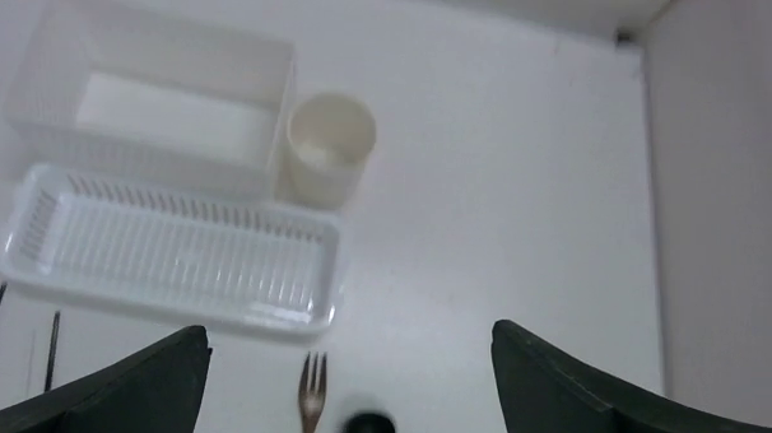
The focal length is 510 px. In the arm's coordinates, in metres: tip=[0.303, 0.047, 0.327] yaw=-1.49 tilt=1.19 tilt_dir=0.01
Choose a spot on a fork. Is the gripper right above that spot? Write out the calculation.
Fork: pixel (315, 378)
Going straight down, the gripper lands at: (309, 397)
Offset right in the image ≈ 0.005 m
Offset up in the image ≈ 0.016 m
Image right, in the arm's axes = (cos(yaw), sin(yaw)) = (cos(-1.49), sin(-1.49)) = (0.081, -0.997)
Image up, in the arm's axes = (-sin(yaw), cos(yaw)) = (0.997, 0.081)
Move = offset right · image right + offset up · image up = 0.005 · (0.081, -0.997) + 0.016 · (0.997, 0.081) = (0.016, -0.004) m
Goal = tip + move = (0.303, 0.047) + (0.016, -0.004) = (0.319, 0.043) m
Length of the move = √(0.016² + (-0.004)²) = 0.016 m
Lined up (within 0.02 m)? 0.016 < 0.02, so yes
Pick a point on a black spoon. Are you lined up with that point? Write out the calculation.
Black spoon: pixel (368, 431)
Going straight down, the gripper lands at: (309, 397)
Offset right in the image ≈ 0.050 m
Offset up in the image ≈ -0.029 m
Image right, in the arm's axes = (cos(yaw), sin(yaw)) = (cos(-1.49), sin(-1.49)) = (0.081, -0.997)
Image up, in the arm's axes = (-sin(yaw), cos(yaw)) = (0.997, 0.081)
Move = offset right · image right + offset up · image up = 0.050 · (0.081, -0.997) + (-0.029) · (0.997, 0.081) = (-0.025, -0.052) m
Goal = tip + move = (0.303, 0.047) + (-0.025, -0.052) = (0.278, -0.005) m
Length of the move = √((-0.025)² + (-0.052)²) = 0.058 m
Lined up (within 0.02 m)? 0.058 ≥ 0.02, so no
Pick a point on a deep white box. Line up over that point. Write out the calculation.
Deep white box: pixel (130, 92)
Going straight down, the gripper lands at: (309, 397)
Offset right in the image ≈ -0.177 m
Offset up in the image ≈ 0.283 m
Image right, in the arm's axes = (cos(yaw), sin(yaw)) = (cos(-1.49), sin(-1.49)) = (0.081, -0.997)
Image up, in the arm's axes = (-sin(yaw), cos(yaw)) = (0.997, 0.081)
Move = offset right · image right + offset up · image up = -0.177 · (0.081, -0.997) + 0.283 · (0.997, 0.081) = (0.268, 0.199) m
Goal = tip + move = (0.303, 0.047) + (0.268, 0.199) = (0.571, 0.246) m
Length of the move = √(0.268² + 0.199²) = 0.334 m
Lined up before moving (within 0.02 m)? 0.334 ≥ 0.02, so no
